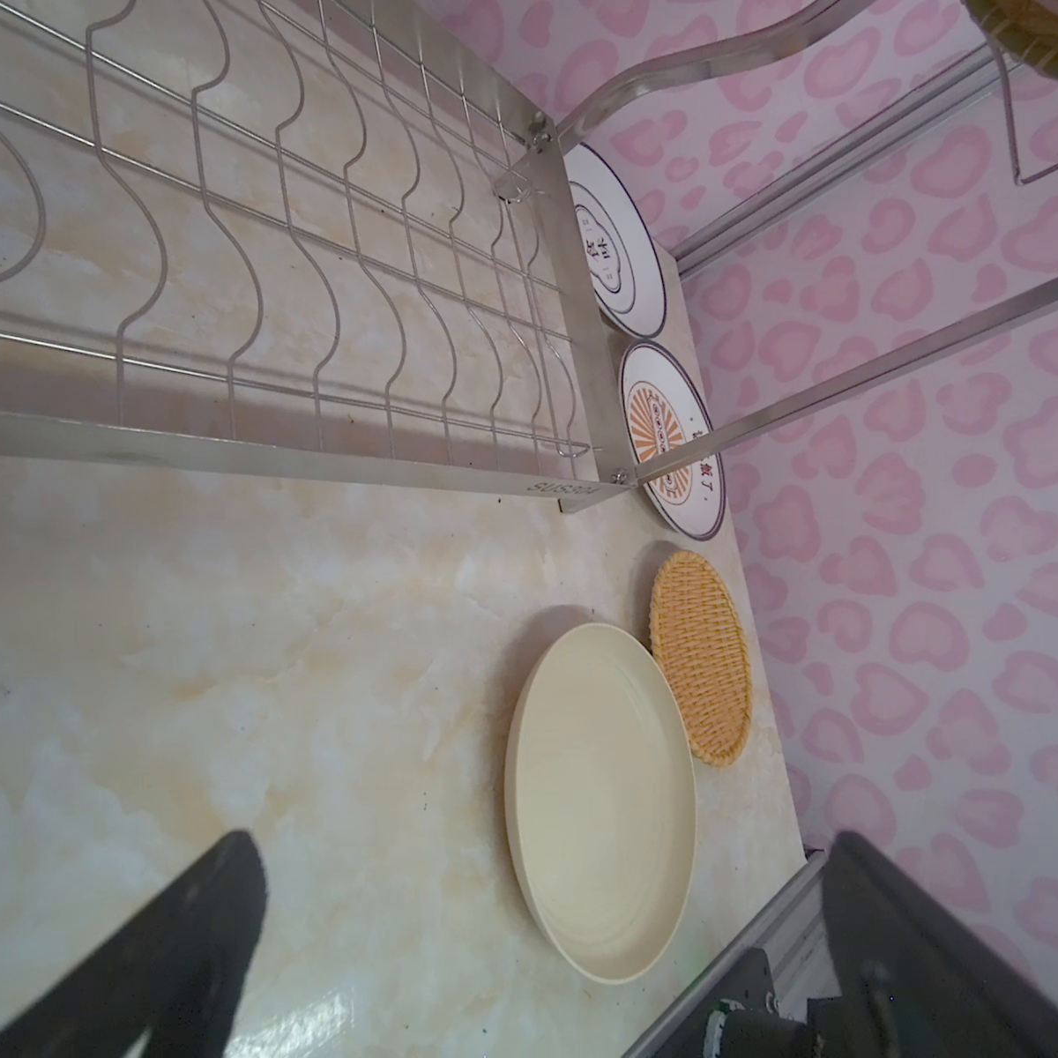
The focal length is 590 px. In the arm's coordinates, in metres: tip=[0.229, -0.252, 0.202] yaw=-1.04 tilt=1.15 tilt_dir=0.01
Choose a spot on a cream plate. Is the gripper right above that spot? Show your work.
Cream plate: pixel (597, 751)
Spot straight below the gripper: (119, 853)
Error right in the image ≈ 0.281 m
Error up in the image ≈ 0.053 m
Image right, in the arm's axes = (cos(yaw), sin(yaw)) = (cos(-1.04), sin(-1.04)) = (0.506, -0.862)
Image up, in the arm's axes = (-sin(yaw), cos(yaw)) = (0.862, 0.506)
Move = error right × image right + error up × image up = 0.281 × (0.506, -0.862) + 0.053 × (0.862, 0.506) = (0.188, -0.215) m
Goal = tip + move = (0.229, -0.252) + (0.188, -0.215) = (0.417, -0.467) m
Length of the move = √(0.188² + (-0.215)²) = 0.286 m
Lined up (within 0.02 m)? 0.286 ≥ 0.02, so no
